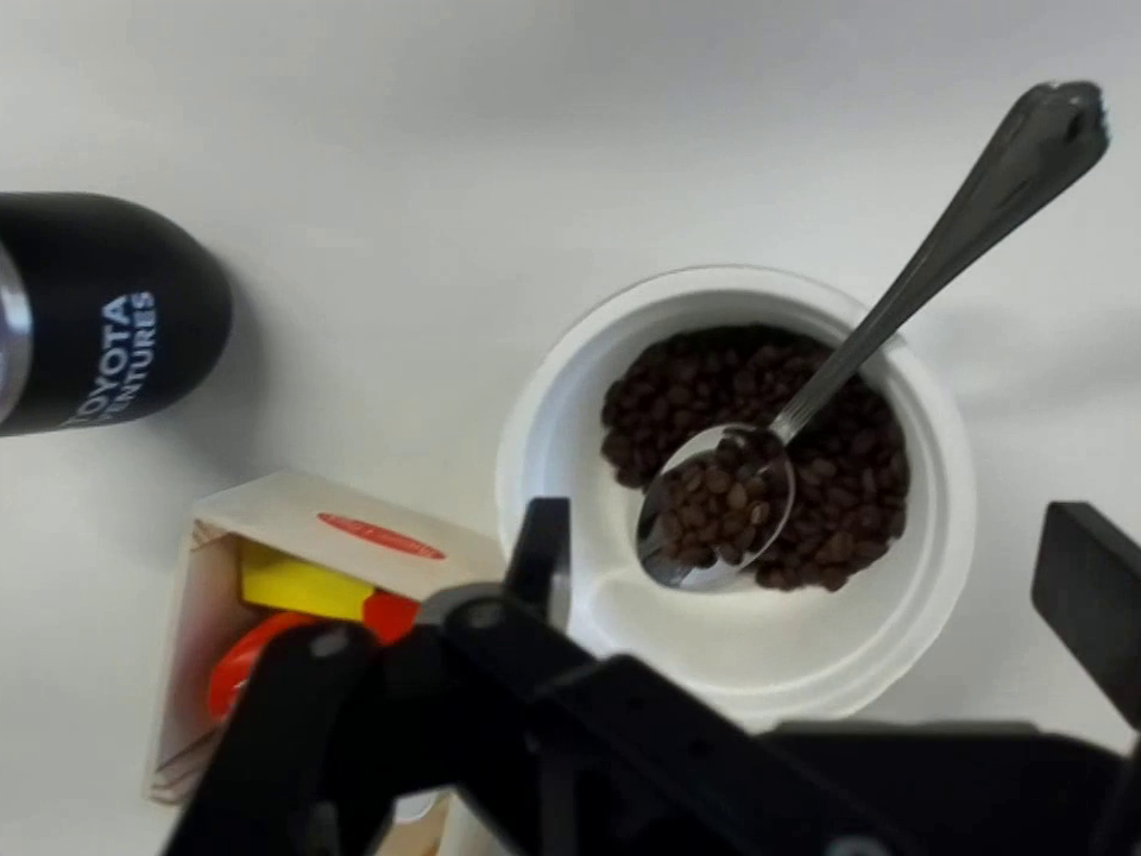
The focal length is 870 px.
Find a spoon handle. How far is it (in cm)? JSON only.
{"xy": [1050, 140], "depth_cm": 21.6}
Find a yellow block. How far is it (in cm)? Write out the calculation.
Location: (283, 584)
Endpoints: (240, 568), (362, 612)
Span in pixels = sqrt((362 - 240)^2 + (612 - 568)^2) = 130 px
True span: about 5.5 cm
Distance from the camera = focal length * true span / span in pixels = 870 * 5.5 / 130 = 36.8 cm
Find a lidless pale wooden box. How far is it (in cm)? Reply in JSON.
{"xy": [389, 545], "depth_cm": 33.6}
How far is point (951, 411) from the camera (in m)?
0.278
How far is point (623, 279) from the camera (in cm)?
33.6
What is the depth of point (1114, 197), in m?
0.291
